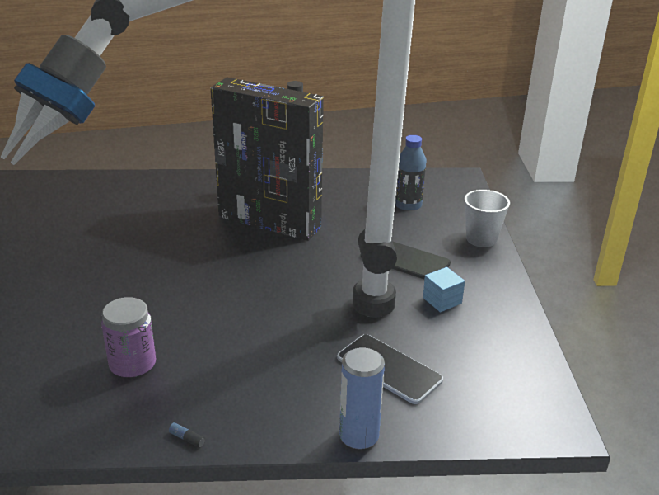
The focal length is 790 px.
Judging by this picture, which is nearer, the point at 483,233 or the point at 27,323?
the point at 27,323

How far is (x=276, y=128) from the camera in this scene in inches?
53.79

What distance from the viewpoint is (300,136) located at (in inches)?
53.30

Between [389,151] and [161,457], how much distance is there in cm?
51.6

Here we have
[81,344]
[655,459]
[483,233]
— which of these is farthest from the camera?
[655,459]

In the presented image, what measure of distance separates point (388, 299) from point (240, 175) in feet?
1.267

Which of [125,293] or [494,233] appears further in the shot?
[494,233]

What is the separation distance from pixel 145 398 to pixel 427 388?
15.66 inches

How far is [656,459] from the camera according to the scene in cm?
215.3

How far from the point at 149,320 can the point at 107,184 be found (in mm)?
589

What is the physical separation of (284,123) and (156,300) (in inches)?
14.44

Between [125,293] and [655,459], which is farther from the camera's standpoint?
[655,459]

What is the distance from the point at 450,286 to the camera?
1270 mm

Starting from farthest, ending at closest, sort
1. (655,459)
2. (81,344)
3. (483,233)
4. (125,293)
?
(655,459)
(483,233)
(125,293)
(81,344)

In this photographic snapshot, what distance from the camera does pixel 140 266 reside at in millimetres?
1381

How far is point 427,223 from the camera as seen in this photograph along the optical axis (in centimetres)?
152.3

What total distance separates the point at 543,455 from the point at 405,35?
57.8cm

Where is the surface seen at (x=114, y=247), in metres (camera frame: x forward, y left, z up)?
(1.432, 0.389, 0.001)

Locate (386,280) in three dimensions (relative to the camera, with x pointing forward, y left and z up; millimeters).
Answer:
(1261, -91, -53)

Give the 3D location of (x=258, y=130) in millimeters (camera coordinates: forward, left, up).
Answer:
(1385, 124, 203)

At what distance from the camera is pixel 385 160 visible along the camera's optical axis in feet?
3.720

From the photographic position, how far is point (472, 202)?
4.813 ft

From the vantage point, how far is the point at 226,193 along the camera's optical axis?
4.882 ft
